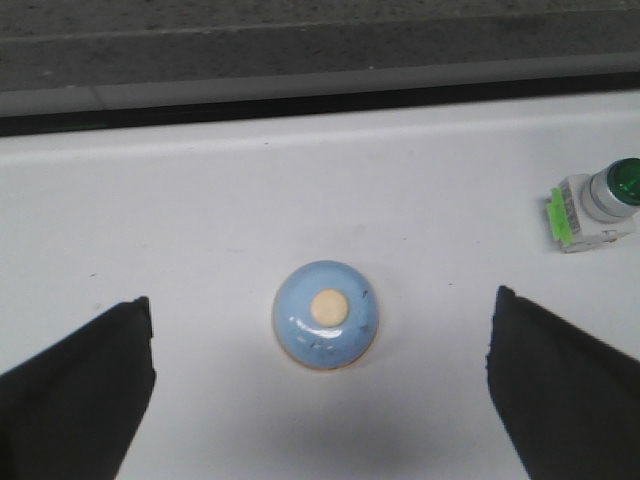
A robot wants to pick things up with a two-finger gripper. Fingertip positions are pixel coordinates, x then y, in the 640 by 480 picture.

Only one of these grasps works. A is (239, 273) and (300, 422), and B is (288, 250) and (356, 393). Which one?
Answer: B

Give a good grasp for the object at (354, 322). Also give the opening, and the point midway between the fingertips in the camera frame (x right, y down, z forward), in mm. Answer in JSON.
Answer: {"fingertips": [[258, 295], [392, 338]], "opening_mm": 81, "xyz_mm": [2, 57, 283]}

